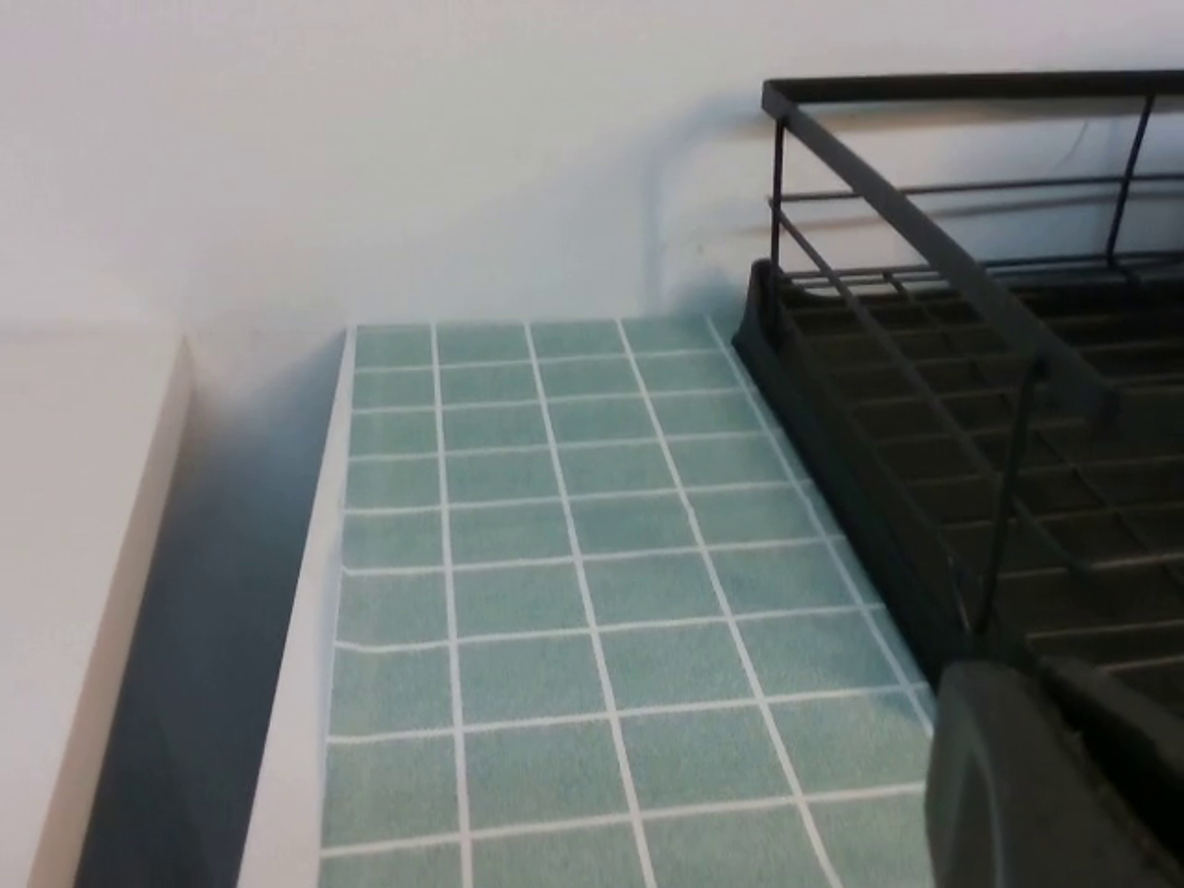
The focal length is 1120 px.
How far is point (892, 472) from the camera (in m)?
0.418
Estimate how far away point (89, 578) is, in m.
0.443
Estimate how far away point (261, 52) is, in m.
0.544
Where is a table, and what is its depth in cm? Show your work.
Location: (555, 613)
Edges: (296, 603), (878, 601)
Size in pixels = √((878 - 296)² + (603 - 601)²) = 582 px
Actual size ≈ 21.2 cm
Distance = focal length · actual size / size in pixels = 1120 · 21.2 / 582 = 40.8 cm
